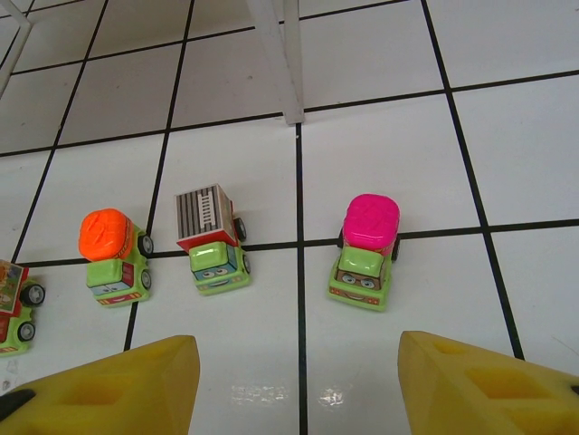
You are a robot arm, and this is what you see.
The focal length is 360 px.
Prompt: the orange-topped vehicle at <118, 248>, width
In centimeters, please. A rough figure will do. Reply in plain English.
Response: The real width of the orange-topped vehicle at <118, 248> is roughly 4 cm.

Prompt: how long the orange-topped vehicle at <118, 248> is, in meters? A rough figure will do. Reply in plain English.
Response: End to end, the orange-topped vehicle at <118, 248> spans about 0.06 m.

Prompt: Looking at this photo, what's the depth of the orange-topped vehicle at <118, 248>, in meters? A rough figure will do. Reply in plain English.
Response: The orange-topped vehicle at <118, 248> sits 0.19 m from the camera.

